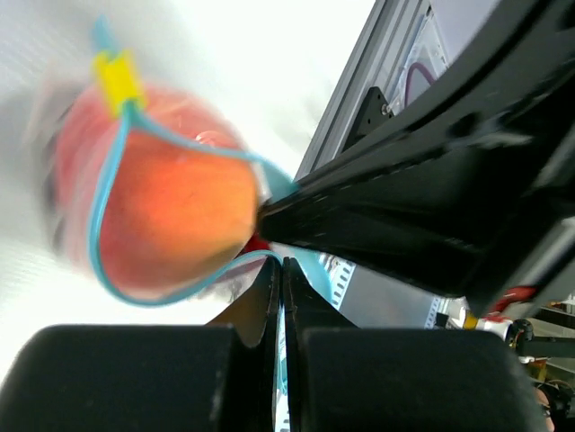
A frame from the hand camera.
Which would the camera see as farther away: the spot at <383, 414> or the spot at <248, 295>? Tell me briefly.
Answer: It's the spot at <248, 295>.
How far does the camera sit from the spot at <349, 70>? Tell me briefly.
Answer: Depth: 16.8 inches.
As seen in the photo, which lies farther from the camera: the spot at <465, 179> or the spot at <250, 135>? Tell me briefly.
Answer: My answer is the spot at <250, 135>.
